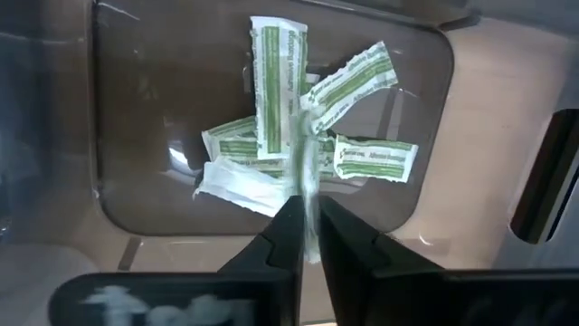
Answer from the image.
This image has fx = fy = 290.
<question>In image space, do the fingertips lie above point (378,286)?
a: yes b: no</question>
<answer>a</answer>
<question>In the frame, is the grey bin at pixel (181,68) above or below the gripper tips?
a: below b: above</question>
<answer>b</answer>
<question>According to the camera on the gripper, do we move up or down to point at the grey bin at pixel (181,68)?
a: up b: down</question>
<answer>a</answer>
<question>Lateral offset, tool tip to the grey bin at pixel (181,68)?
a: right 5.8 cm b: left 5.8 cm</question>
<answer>b</answer>
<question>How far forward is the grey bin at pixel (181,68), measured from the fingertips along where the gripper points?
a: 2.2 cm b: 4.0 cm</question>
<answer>b</answer>
